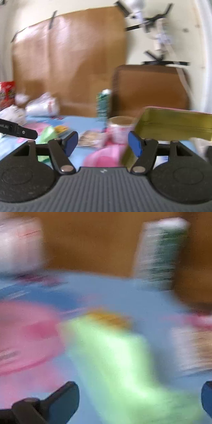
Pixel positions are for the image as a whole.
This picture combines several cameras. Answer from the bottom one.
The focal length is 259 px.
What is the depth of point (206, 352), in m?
0.286
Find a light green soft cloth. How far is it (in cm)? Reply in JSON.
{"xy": [134, 382], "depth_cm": 22.0}
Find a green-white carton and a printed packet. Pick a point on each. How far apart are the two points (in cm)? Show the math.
Green-white carton: pixel (159, 250), depth ≈ 43.7 cm
Printed packet: pixel (209, 347), depth ≈ 29.2 cm
Offset across the image ≈ 16.3 cm
Depth offset = 43.7 - 29.2 = 14.5 cm
Total distance = √(offset across the image² + depth offset²) = √(16.3² + 14.5²) = 21.8 cm
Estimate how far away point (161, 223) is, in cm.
43.1
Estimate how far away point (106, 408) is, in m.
0.210
